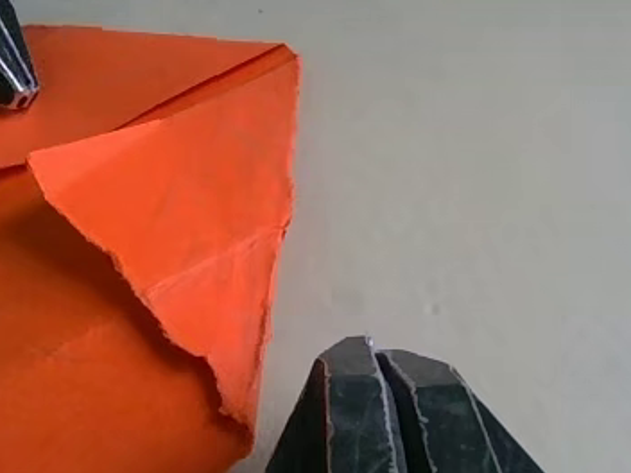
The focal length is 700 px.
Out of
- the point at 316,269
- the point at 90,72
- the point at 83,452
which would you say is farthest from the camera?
the point at 90,72

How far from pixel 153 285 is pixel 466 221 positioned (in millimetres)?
68

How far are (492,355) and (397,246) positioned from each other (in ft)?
0.098

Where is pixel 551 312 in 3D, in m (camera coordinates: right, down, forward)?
(0.045, 0.014, 0.131)

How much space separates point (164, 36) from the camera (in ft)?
0.585

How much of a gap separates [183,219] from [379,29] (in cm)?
9.2

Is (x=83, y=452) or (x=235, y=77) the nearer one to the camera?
(x=83, y=452)

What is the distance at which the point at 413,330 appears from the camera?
0.128 meters

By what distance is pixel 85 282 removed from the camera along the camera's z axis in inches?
4.61

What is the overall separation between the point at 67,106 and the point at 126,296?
0.072m

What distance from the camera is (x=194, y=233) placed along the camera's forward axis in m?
0.121

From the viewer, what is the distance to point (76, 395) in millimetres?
106

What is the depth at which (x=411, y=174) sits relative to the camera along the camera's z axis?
0.509 feet

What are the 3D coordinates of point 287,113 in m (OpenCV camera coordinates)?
(-0.006, -0.027, 0.159)

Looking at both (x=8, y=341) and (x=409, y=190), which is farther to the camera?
(x=409, y=190)

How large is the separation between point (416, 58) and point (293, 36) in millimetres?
32

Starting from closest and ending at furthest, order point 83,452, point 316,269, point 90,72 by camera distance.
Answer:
point 83,452, point 316,269, point 90,72

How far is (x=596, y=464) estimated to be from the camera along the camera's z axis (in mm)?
110

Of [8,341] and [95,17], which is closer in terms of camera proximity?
[8,341]

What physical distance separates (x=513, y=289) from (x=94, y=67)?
112 mm

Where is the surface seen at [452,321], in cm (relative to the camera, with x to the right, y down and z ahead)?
(2.5, 1.6, 12.9)

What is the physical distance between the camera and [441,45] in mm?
185

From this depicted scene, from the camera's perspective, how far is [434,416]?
71 mm
